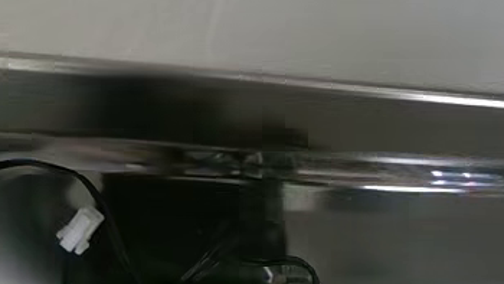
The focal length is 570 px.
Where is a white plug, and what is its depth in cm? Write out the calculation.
Pixel: (78, 235)
Opposite edges: (64, 249), (98, 212)
Apparent size = √((98 - 64)² + (249 - 212)²) = 50 px
Physical size ≈ 1.1 cm
Depth = focal length × physical size / apparent size = 570 × 1.1 / 50 = 12.5 cm
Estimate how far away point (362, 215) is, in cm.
12.9
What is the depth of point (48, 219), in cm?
11.8
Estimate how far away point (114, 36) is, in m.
0.113
